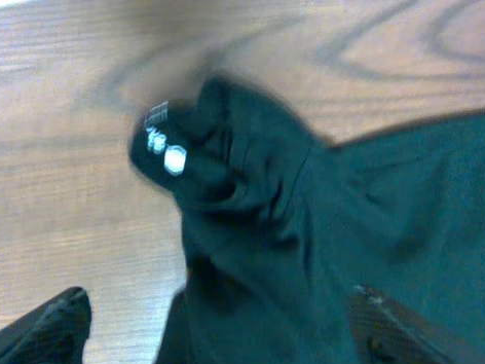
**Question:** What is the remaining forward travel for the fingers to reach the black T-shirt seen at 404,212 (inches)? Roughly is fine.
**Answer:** Still 7 inches.

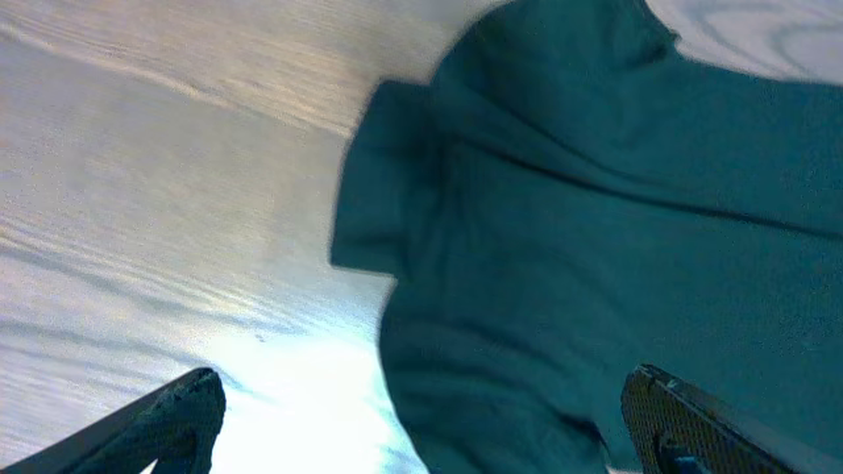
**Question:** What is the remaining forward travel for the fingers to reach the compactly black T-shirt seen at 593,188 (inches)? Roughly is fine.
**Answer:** Still 13 inches.

